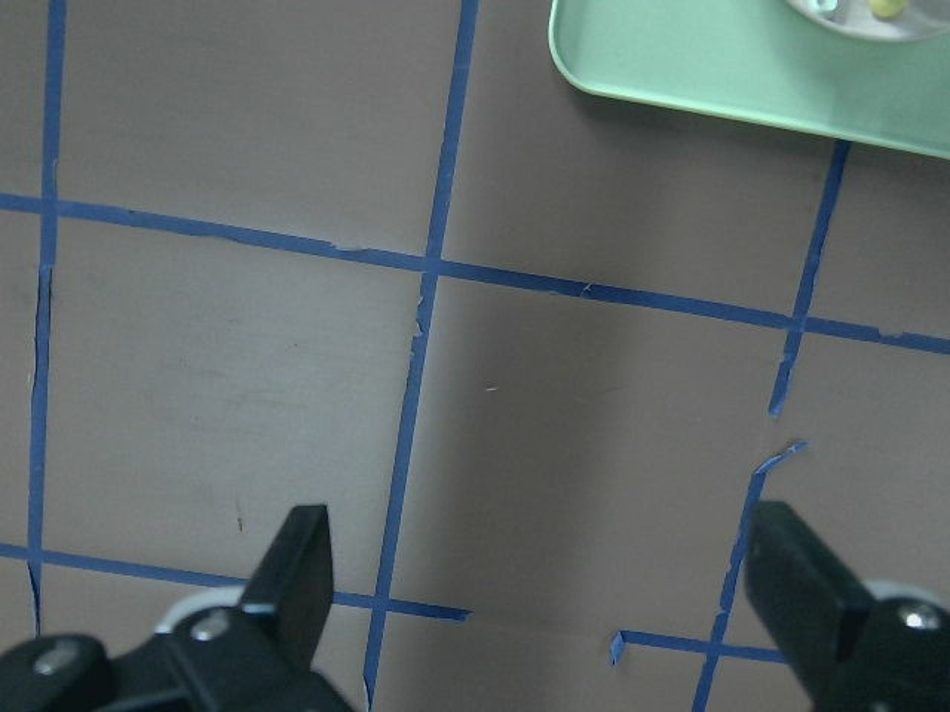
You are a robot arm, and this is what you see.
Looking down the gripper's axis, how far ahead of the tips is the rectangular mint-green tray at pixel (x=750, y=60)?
Looks like 292 mm.
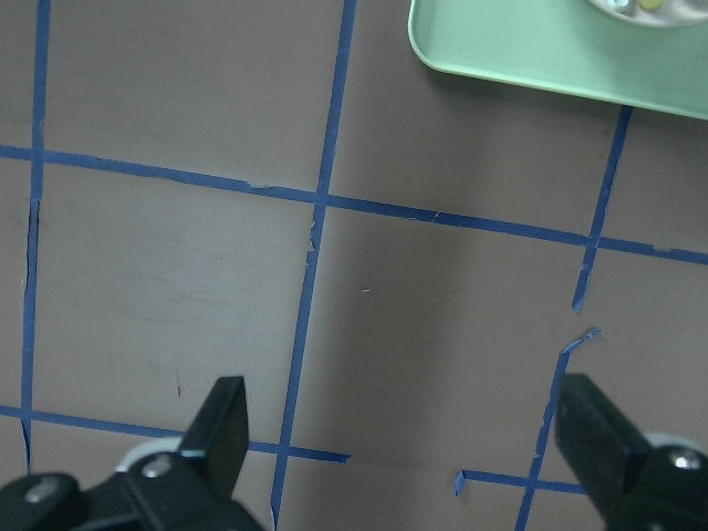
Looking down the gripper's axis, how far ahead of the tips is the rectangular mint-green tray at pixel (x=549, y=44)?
Looks like 294 mm.
